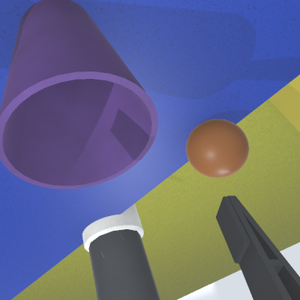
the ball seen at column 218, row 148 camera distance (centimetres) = 25.5
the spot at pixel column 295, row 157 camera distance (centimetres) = 216.5
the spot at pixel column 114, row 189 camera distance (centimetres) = 33.6
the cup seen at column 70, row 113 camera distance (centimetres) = 17.1
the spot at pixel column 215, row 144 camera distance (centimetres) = 25.6
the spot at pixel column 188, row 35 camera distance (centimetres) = 21.2
